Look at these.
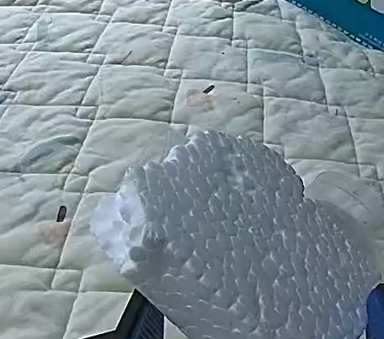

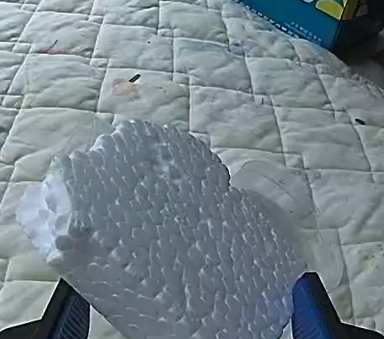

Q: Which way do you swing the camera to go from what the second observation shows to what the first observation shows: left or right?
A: left
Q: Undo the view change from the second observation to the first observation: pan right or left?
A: right
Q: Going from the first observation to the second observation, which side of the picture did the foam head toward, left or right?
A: left
